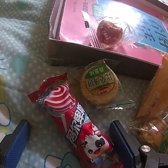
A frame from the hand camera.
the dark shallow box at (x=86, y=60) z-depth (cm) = 12.7
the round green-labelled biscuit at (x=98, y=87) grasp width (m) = 0.033
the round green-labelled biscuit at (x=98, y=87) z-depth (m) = 0.111
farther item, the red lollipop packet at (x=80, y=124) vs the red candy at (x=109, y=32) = red candy
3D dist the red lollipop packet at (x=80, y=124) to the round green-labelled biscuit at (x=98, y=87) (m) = 0.035
